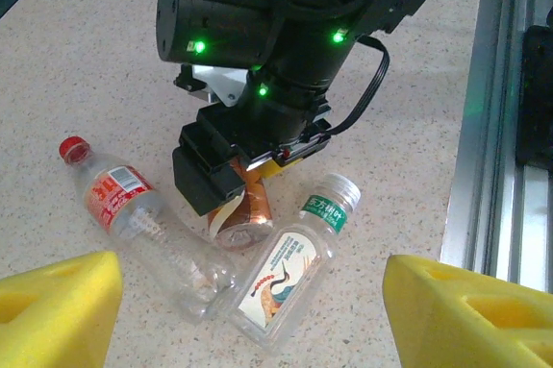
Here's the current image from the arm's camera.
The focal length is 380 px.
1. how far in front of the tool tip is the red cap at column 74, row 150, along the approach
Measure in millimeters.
Still 286 mm.
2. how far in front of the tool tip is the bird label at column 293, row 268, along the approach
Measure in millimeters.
Still 153 mm.
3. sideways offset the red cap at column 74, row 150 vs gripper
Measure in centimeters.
19.4 cm to the left to line up with the red cap at column 74, row 150.
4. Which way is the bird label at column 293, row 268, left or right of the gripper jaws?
The answer is right.
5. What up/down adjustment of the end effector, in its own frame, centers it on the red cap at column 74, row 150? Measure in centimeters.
The TCP, moving up or down in the gripper frame to center on the red cap at column 74, row 150, needs to go 12.6 cm down.
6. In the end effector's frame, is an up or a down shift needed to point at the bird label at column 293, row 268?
In the end effector's frame, pointing straight at the bird label at column 293, row 268 requires the gripper to move down.
